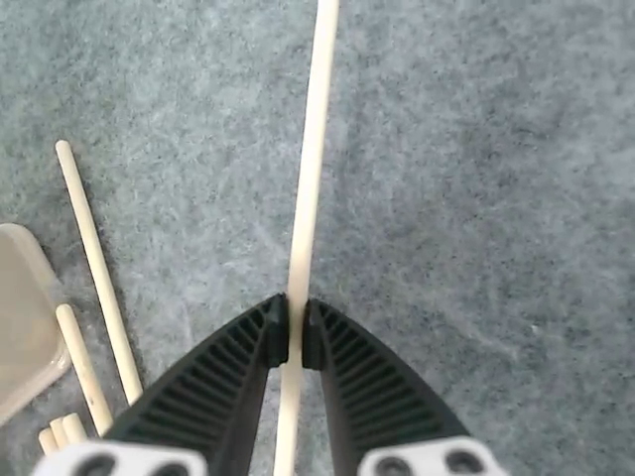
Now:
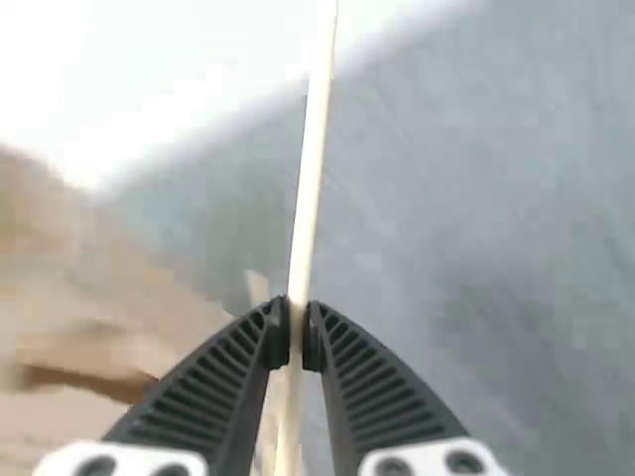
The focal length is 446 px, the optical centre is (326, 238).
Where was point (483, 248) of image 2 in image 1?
[382, 42]
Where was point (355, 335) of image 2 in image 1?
on the gripper
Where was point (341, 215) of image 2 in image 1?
[154, 24]
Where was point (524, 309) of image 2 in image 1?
[451, 137]
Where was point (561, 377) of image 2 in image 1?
[512, 236]
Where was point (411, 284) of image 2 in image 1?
[277, 124]
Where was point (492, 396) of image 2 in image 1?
[412, 281]
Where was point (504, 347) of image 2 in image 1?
[425, 203]
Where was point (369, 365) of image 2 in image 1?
on the gripper
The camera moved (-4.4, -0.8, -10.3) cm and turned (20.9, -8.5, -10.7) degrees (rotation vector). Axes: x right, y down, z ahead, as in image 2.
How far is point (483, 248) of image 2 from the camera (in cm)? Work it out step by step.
In image 1: (382, 42)
Lens distortion: small
Corrected for the turn = (382, 42) rotated by (-20.9, 8.5, 10.7) degrees = (463, 231)
Disparity in x = 463 - 483 = -20 px
Pixels from centre = 463 - 326 = 137 px
Depth = (focal length * move right - pixels from centre * move ahead) / disparity = (446 * (-4.4) - 137 * (-10.3)) / (-20) = (-1962.4 - (-1411.1)) / (-20) = -551.3 / (-20) = 27.6 cm
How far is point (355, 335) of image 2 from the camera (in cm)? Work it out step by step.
In image 1: it moves with the camera, so can't triangulate
Depth by eye ≈ 11.4 cm
